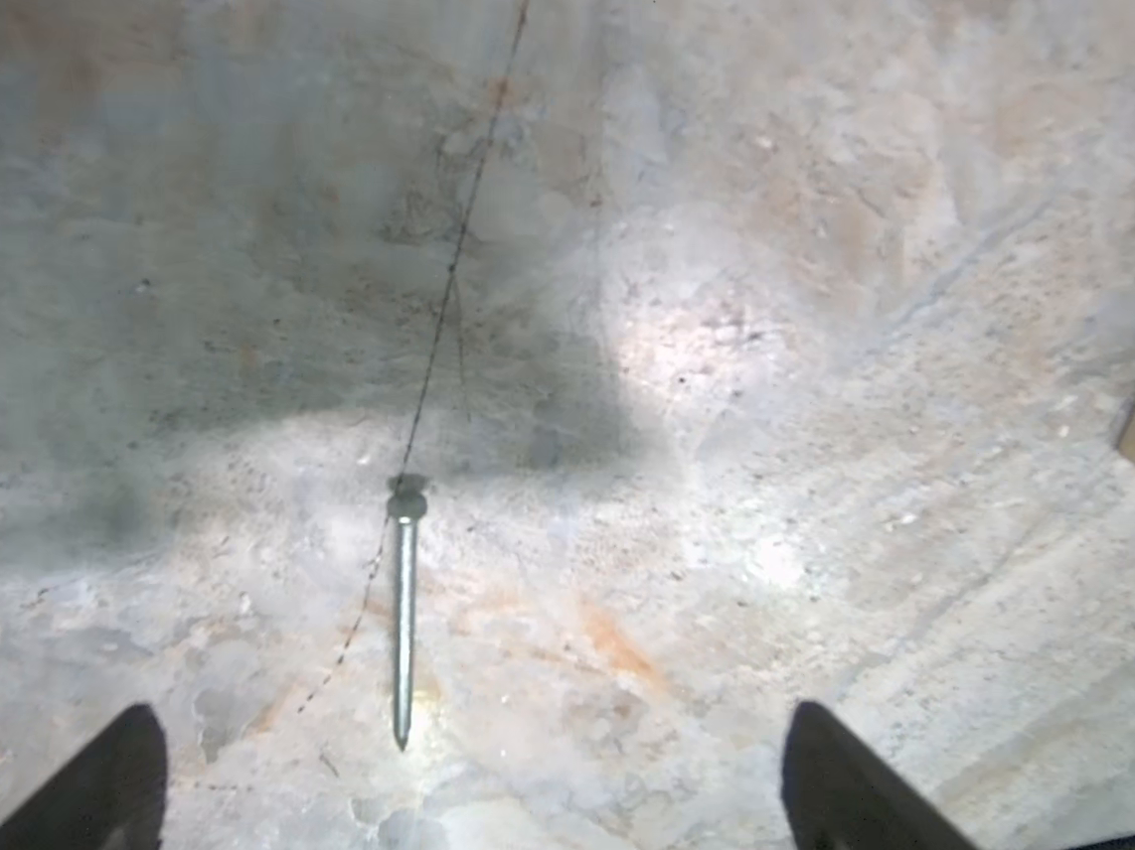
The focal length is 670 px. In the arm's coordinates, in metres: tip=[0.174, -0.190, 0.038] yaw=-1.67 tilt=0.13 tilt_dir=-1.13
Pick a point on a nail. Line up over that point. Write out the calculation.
Nail: at (405, 619)
Going straight down, the gripper lands at: (450, 568)
Error right in the picture ≈ -0.009 m
Error up in the picture ≈ -0.010 m
Picture right, in the arm's axes = (cos(yaw), sin(yaw)) = (cos(-1.67), sin(-1.67)) = (-0.099, -0.995)
Picture up, in the arm's axes = (-sin(yaw), cos(yaw)) = (0.995, -0.099)
Move = error right × picture right + error up × picture up = -0.009 × (-0.099, -0.995) + (-0.010) × (0.995, -0.099) = (-0.009, 0.010) m
Target = tip + move = (0.174, -0.190) + (-0.009, 0.010) = (0.165, -0.180) m
Distance to move = √((-0.009)² + 0.010²) = 0.013 m
Lined up already (within 0.02 m)? 0.013 < 0.02, so yes
